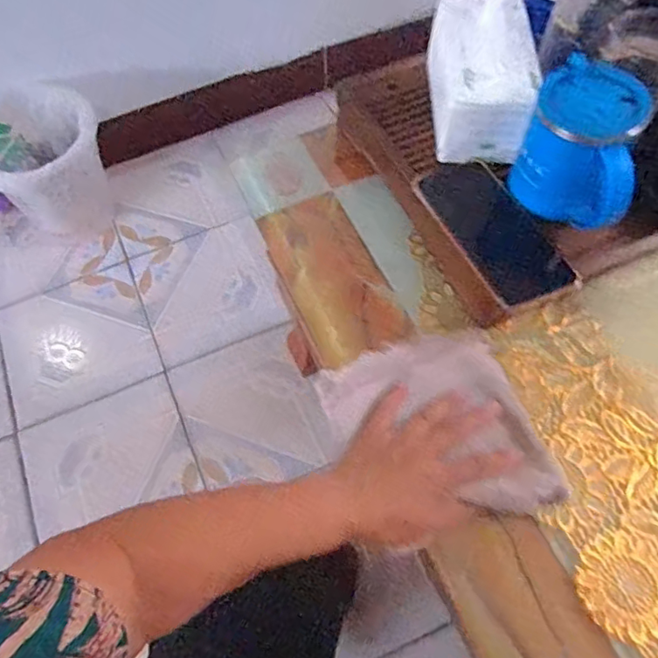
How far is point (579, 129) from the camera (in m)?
0.418
